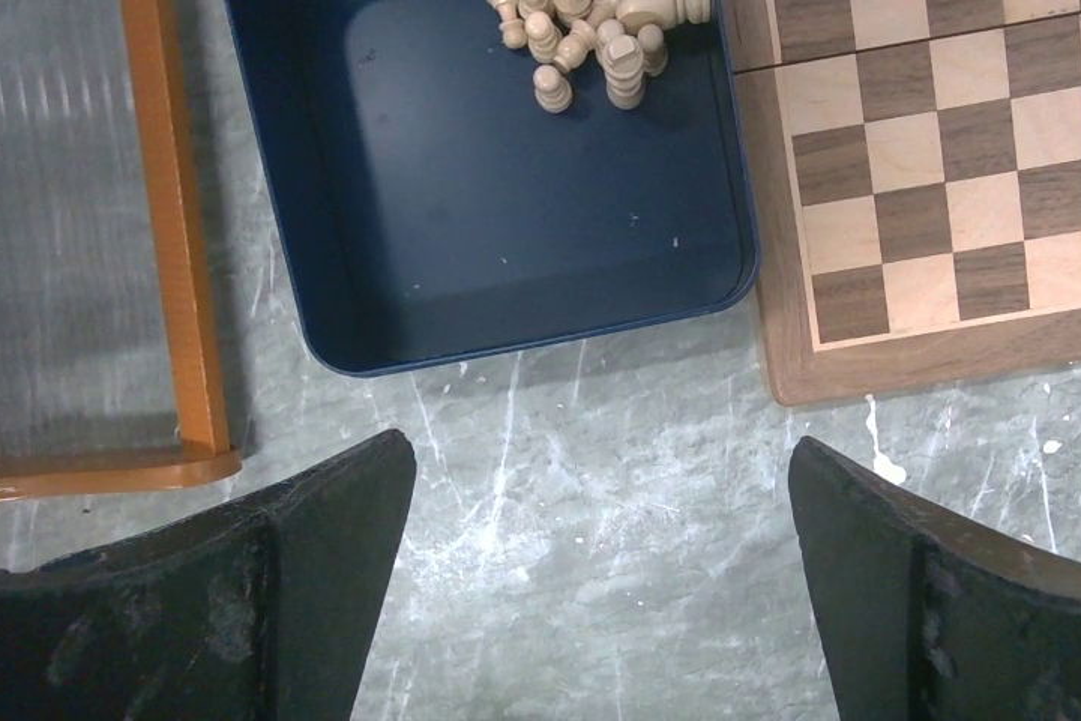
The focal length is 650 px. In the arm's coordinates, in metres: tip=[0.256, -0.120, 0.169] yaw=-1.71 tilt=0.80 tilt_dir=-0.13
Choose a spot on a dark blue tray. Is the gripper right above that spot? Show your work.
Dark blue tray: at (497, 226)
Where the gripper would land: (617, 372)
Error right in the picture ≈ -0.056 m
Error up in the picture ≈ 0.069 m
Picture right, in the arm's axes = (cos(yaw), sin(yaw)) = (cos(-1.71), sin(-1.71)) = (-0.139, -0.990)
Picture up, in the arm's axes = (-sin(yaw), cos(yaw)) = (0.990, -0.139)
Move = error right × picture right + error up × picture up = -0.056 × (-0.139, -0.990) + 0.069 × (0.990, -0.139) = (0.076, 0.046) m
New position = tip + move = (0.256, -0.120) + (0.076, 0.046) = (0.332, -0.074) m
Length of the move = √(0.076² + 0.046²) = 0.089 m
Lined up (within 0.02 m)? 0.089 ≥ 0.02, so no
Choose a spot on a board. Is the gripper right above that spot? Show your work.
Board: at (1005, 146)
Where the gripper would land: (617, 372)
Error right in the picture ≈ 0.164 m
Error up in the picture ≈ 0.101 m
Picture right, in the arm's axes = (cos(yaw), sin(yaw)) = (cos(-1.71), sin(-1.71)) = (-0.139, -0.990)
Picture up, in the arm's axes = (-sin(yaw), cos(yaw)) = (0.990, -0.139)
Move = error right × picture right + error up × picture up = 0.164 × (-0.139, -0.990) + 0.101 × (0.990, -0.139) = (0.077, -0.176) m
New position = tip + move = (0.256, -0.120) + (0.077, -0.176) = (0.333, -0.296) m
Length of the move = √(0.077² + (-0.176)²) = 0.192 m
Lined up (within 0.02 m)? 0.192 ≥ 0.02, so no
